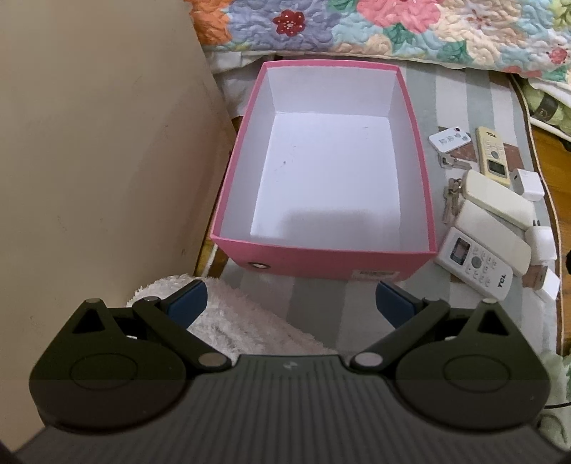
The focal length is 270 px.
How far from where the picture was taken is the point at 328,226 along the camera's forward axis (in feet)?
1.10

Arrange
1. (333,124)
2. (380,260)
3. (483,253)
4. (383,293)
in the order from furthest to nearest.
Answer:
(333,124) > (483,253) > (380,260) > (383,293)

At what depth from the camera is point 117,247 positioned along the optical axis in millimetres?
196

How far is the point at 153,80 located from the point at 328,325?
322 millimetres

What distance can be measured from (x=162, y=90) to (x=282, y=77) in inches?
8.00

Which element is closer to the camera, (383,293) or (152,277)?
(383,293)

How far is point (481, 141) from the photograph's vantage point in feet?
1.15

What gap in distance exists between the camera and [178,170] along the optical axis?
11.08 inches

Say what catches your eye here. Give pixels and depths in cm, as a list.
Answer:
- small white remote [449, 138]: 36.8 cm
- beige wall [100, 160]: 16.6 cm
- yellow TCL remote [492, 155]: 33.6 cm
- white TCL remote [474, 262]: 27.4 cm
- fluffy white cloth [242, 321]: 19.1 cm
- empty pink box [321, 262]: 24.0 cm

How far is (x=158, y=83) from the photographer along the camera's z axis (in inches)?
8.57

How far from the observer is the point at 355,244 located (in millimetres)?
322

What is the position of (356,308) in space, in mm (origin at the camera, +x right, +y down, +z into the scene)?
(80, 102, 288)

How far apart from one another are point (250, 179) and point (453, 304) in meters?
0.30

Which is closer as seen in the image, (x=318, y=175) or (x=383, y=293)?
(x=383, y=293)

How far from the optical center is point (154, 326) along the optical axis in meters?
0.07

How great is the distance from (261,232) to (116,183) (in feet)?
0.64

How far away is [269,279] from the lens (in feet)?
1.03

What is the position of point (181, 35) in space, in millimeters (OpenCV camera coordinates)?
(-122, -212, 230)
